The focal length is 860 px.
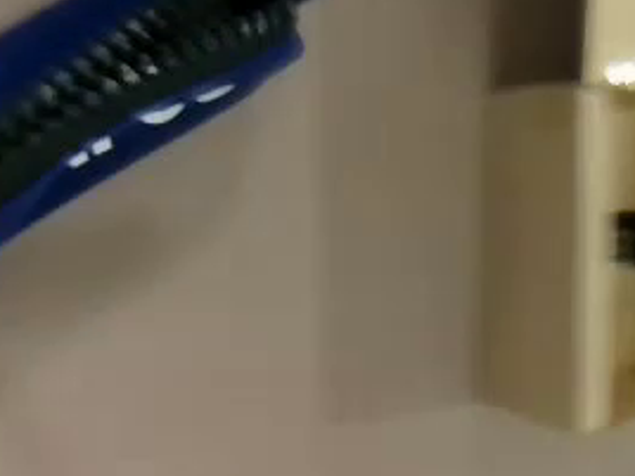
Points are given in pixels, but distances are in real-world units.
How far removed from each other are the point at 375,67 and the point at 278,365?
162 mm

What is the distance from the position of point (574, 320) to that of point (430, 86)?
0.148m

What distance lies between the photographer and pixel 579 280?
41.2 cm

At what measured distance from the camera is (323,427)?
0.445 meters

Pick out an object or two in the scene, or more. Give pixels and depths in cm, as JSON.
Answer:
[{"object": "pouch", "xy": [58, 119], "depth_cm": 28.3}, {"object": "box", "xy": [539, 264], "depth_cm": 43.9}]

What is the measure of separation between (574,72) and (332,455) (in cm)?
27.1

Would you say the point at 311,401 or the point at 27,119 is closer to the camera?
the point at 27,119

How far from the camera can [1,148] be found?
276 mm

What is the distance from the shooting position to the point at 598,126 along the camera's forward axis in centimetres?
40.6

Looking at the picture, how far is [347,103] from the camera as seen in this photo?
1.436ft

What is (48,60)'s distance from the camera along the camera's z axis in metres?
0.288

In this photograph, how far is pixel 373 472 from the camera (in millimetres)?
461

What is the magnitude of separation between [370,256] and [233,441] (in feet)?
0.392

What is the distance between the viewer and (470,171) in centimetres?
47.6

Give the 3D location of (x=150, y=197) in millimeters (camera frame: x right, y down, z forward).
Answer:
(-78, -19, 395)

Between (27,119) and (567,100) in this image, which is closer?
(27,119)

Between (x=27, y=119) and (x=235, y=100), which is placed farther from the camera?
(x=235, y=100)

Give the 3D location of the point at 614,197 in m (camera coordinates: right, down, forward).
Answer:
(0.190, -0.026, 0.528)
